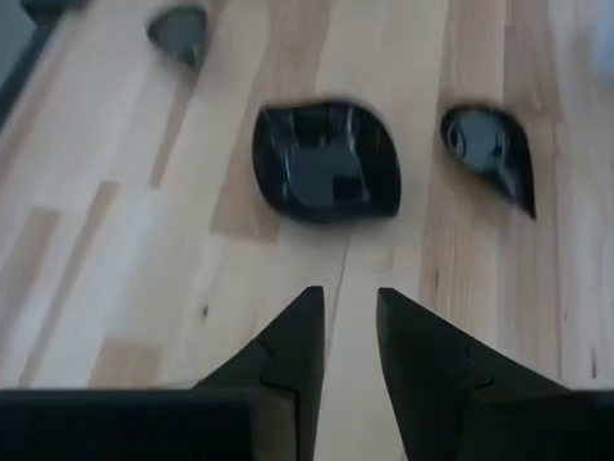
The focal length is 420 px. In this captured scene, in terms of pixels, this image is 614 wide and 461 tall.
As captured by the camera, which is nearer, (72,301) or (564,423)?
(564,423)

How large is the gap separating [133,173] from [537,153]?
10.78 inches

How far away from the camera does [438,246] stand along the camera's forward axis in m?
0.249

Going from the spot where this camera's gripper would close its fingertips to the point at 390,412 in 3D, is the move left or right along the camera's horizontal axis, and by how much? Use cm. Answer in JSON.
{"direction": "right", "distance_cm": 3.2}

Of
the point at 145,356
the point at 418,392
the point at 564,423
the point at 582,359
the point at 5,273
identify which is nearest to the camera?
the point at 564,423

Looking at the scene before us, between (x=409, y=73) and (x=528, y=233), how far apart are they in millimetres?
143

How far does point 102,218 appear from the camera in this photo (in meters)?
0.282

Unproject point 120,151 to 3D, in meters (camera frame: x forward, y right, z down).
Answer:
(0.303, -0.136, -0.057)

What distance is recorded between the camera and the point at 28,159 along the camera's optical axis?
0.310 metres

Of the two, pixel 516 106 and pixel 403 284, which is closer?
pixel 403 284

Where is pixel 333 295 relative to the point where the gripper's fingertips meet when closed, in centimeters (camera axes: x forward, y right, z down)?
(13.5, 0.4, 1.9)

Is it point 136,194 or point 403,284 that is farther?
point 136,194

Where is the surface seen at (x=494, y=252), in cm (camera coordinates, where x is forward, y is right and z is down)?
(24.3, 11.0, 1.3)

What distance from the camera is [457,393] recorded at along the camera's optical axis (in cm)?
6.0

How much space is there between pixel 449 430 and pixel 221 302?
20.0 centimetres

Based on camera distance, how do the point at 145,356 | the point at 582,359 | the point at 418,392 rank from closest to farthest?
1. the point at 418,392
2. the point at 582,359
3. the point at 145,356

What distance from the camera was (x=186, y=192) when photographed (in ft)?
0.929

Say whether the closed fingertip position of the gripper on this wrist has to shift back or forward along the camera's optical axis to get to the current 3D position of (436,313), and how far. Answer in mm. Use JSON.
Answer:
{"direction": "forward", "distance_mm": 124}

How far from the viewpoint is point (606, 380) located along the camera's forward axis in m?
0.209

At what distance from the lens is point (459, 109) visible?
28.0 centimetres

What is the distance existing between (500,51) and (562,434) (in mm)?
326

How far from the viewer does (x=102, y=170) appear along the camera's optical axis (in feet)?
0.978

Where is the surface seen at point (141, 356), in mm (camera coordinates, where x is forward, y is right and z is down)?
(241, -97, 74)

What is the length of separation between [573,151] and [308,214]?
177 millimetres

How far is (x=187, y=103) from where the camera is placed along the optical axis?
315 mm

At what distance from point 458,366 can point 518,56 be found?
307 millimetres

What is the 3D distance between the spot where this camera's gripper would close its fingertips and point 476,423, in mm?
56
